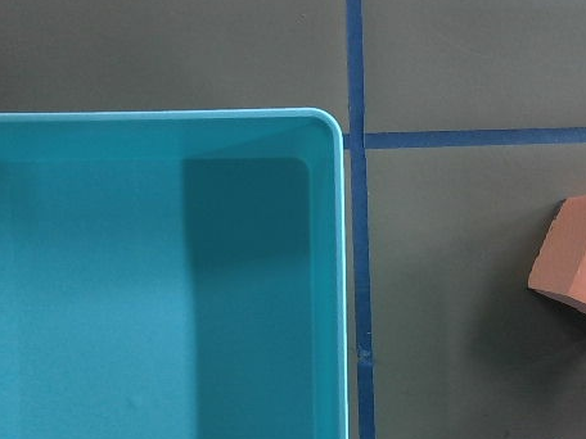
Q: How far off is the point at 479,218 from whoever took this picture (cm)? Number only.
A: 37.6
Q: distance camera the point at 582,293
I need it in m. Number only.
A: 0.317
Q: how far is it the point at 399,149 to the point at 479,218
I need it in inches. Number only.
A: 2.7
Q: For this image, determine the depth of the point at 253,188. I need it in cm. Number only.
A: 37.2
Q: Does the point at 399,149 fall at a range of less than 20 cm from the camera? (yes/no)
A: no
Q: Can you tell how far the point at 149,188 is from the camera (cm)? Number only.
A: 37.1
